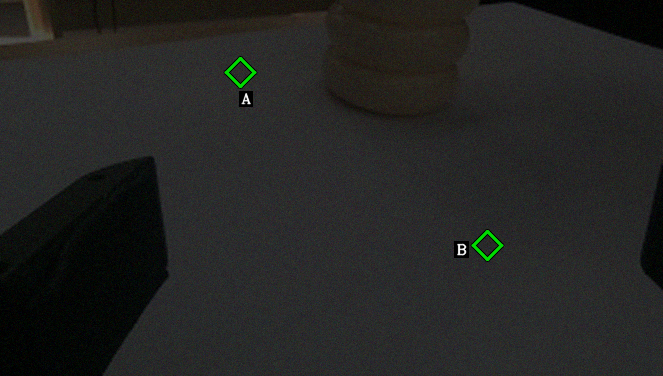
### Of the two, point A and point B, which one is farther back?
point A

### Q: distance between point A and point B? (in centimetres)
24.2

